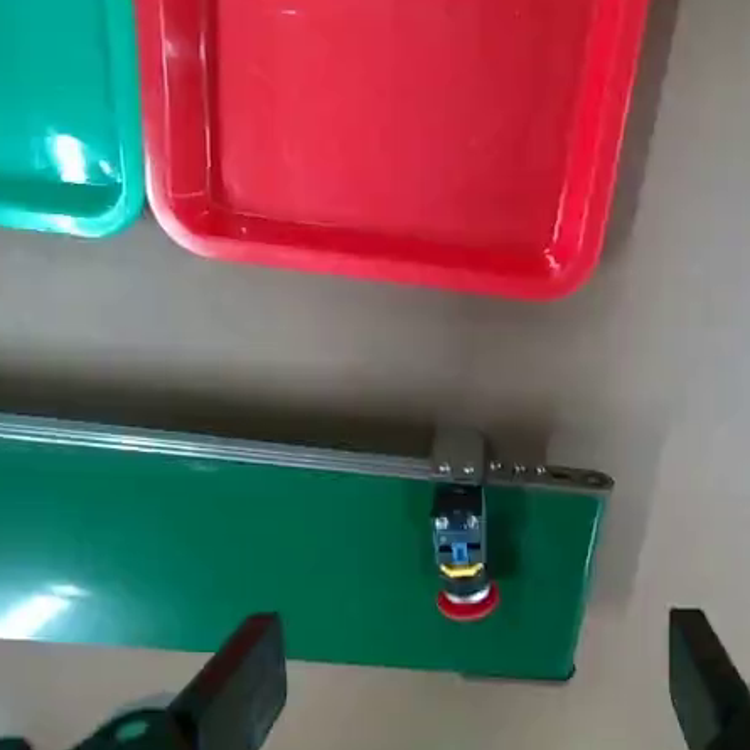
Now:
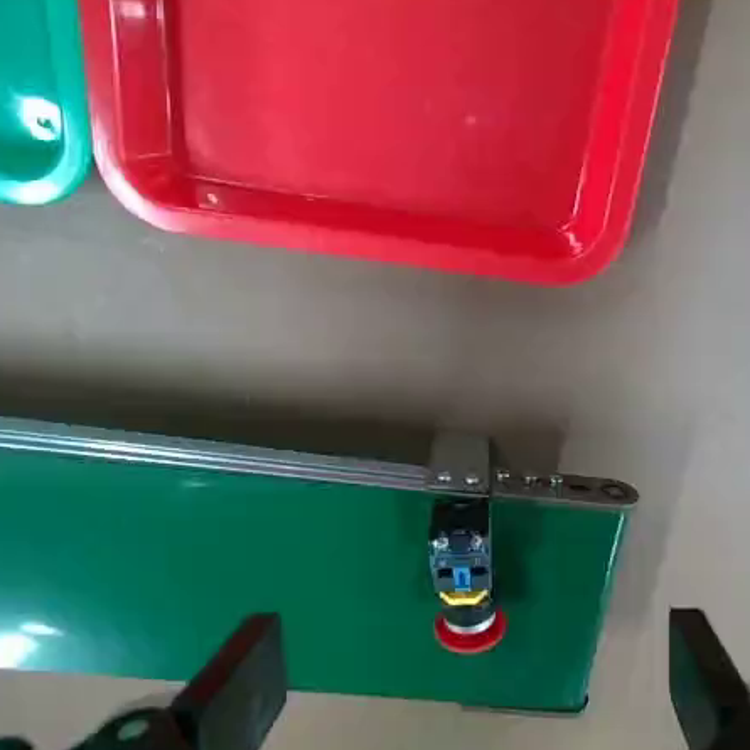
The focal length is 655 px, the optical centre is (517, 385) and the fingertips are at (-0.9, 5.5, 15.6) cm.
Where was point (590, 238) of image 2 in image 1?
[567, 260]
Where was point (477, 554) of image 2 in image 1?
[473, 532]
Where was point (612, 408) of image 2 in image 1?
[592, 407]
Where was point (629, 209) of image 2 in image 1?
[600, 236]
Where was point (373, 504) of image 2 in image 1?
[380, 490]
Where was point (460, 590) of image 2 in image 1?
[459, 563]
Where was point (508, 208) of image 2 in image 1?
[496, 235]
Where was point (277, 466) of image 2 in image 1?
[295, 458]
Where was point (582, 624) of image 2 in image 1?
[568, 597]
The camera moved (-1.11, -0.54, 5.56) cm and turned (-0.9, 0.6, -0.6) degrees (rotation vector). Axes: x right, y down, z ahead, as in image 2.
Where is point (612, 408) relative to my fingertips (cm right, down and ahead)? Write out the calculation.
In image 1: (592, 407)
Lens distortion: small
Without the rotation = (592, 407) rotated by (0.9, -0.6, 0.6) degrees = (585, 397)
Parallax in x = 585 - 612 = -27 px
Pixels from centre = 585 - 517 = 68 px
Depth = (focal length · move right - pixels from centre · move ahead) / parallax = (655 · (-1.11) - 68 · 5.56) / (-27) = (-727.05 - 378.08) / (-27) = -1105.13 / (-27) = 40.9 cm
Right of the camera = (x - centre x) · depth / focal length = (612 - 517) · 40.9 / 655 = 5.9 cm
Down from the camera = (y - centre y) · depth / focal length = (408 - 385) · 40.9 / 655 = 1.4 cm
Offset = (right, down, depth) - fingertips = (5.9, 1.4, 40.9) - (-0.9, 5.5, 15.6) = (6.8, -4.1, 25.3) cm
Would the fingertips close on that exact spot? no
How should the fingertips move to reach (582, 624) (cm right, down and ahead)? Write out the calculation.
In image 1: (568, 597)
Lens distortion: small
Without the rotation = (568, 597) rotated by (0.9, -0.6, 0.6) degrees = (559, 586)
Parallax in y = 586 - 624 = -38 px
Pixels from centre = 586 - 385 = 201 px
Depth = (focal length · move down - pixels from centre · move ahead) / parallax = (655 · (-0.54) - 201 · 5.56) / (-38) = (-353.7 - 1117.56) / (-38) = -1471.26 / (-38) = 38.7 cm
Right of the camera = (x - centre x) · depth / focal length = (582 - 517) · 38.7 / 655 = 3.8 cm
Down from the camera = (y - centre y) · depth / focal length = (624 - 385) · 38.7 / 655 = 14.1 cm
Offset = (right, down, depth) - fingertips = (3.8, 14.1, 38.7) - (-0.9, 5.5, 15.6) = (4.7, 8.6, 23.1) cm
Would the fingertips close on that exact spot? no
